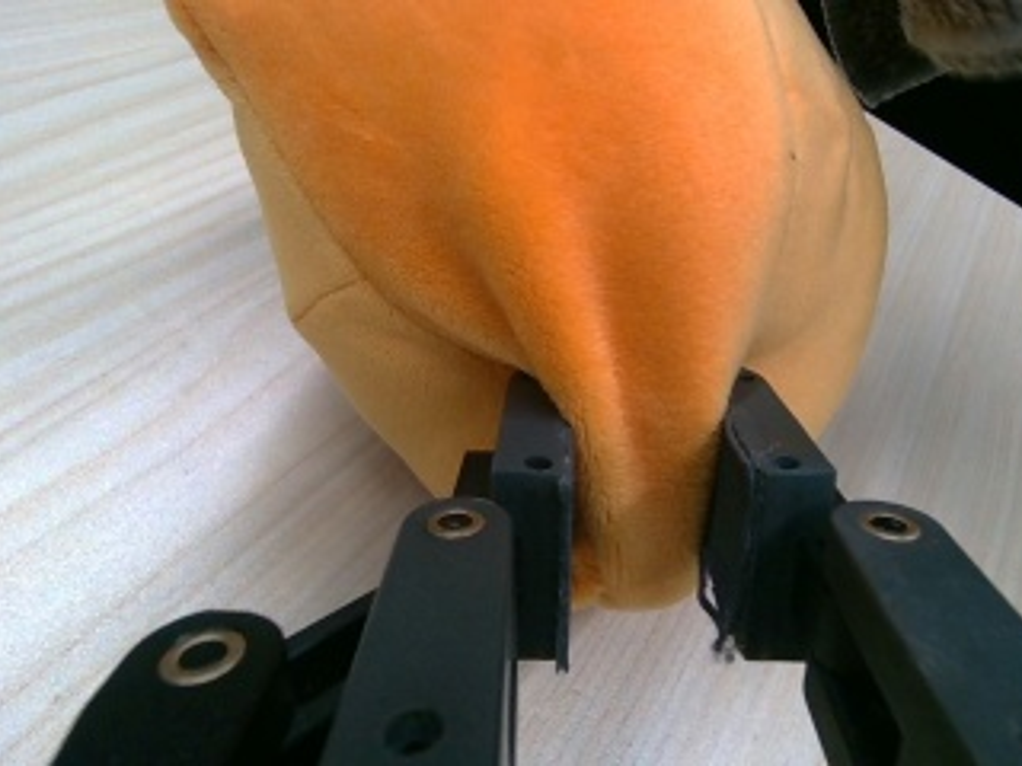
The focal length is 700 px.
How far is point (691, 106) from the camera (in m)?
0.077
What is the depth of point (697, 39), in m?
0.076
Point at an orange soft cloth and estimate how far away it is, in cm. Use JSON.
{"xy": [570, 177], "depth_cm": 7.9}
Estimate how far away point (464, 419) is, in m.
0.103
